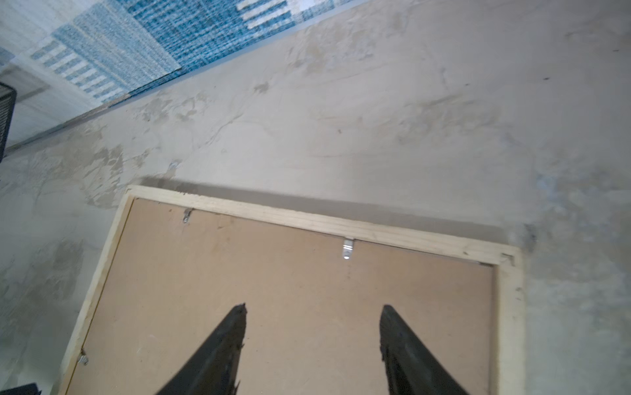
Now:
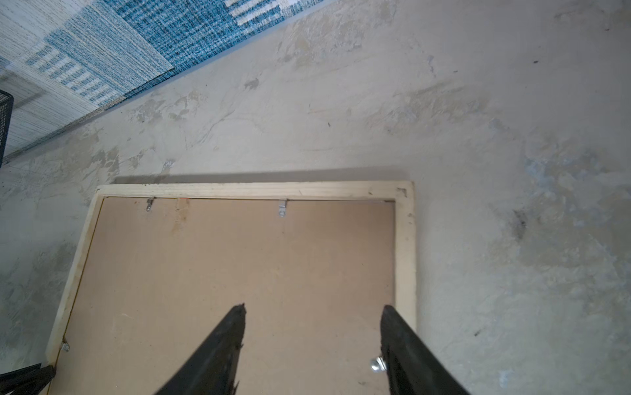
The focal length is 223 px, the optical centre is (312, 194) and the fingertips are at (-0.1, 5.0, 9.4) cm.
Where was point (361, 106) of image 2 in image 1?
[372, 114]
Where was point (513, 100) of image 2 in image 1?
[524, 115]
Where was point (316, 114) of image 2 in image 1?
[326, 121]
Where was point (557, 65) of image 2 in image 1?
[567, 84]
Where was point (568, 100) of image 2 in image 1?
[578, 117]
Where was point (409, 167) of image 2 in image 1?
[421, 177]
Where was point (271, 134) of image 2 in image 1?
[281, 139]
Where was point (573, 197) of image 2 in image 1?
[583, 213]
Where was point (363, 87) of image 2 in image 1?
[375, 96]
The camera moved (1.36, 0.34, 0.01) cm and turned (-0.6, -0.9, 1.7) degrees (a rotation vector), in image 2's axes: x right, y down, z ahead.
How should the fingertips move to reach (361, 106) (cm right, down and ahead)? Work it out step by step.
In image 1: (372, 114)
Lens distortion: small
With the camera's turn undone = (372, 114) rotated by (0.6, 0.9, -1.7) degrees = (374, 109)
Shift in x = 374 − 361 = 13 px
Pixels from centre = 374 − 312 = 62 px
Depth = (focal length × move right − pixels from centre × move ahead) ÷ shift = (223 × 1.36 − 62 × 0.01) ÷ 13 = (303.28 − 0.62) ÷ 13 = 302.66 ÷ 13 = 23.3 cm
Right of the camera ≈ 5.2 cm
Down from the camera ≈ -8.6 cm
Offset = (right, down, depth) − fingertips = (5.2, -8.6, 23.3) − (-0.1, 5.0, 9.4) = (5.3, -13.6, 13.9) cm
Would the fingertips close on that exact spot? no
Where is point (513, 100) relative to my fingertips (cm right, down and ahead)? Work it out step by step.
In image 1: (524, 115)
Lens distortion: small
With the camera's turn undone = (524, 115) rotated by (0.6, 0.9, -1.7) degrees = (529, 105)
Shift in x = 529 − 513 = 16 px
Pixels from centre = 529 − 312 = 217 px
Depth = (focal length × move right − pixels from centre × move ahead) ÷ shift = (223 × 1.36 − 217 × 0.01) ÷ 16 = (303.28 − 2.17) ÷ 16 = 301.11 ÷ 16 = 18.8 cm
Right of the camera ≈ 17.1 cm
Down from the camera ≈ -7.5 cm
Offset = (right, down, depth) − fingertips = (17.1, -7.5, 18.8) − (-0.1, 5.0, 9.4) = (17.2, -12.5, 9.4) cm
Would the fingertips close on that exact spot? no
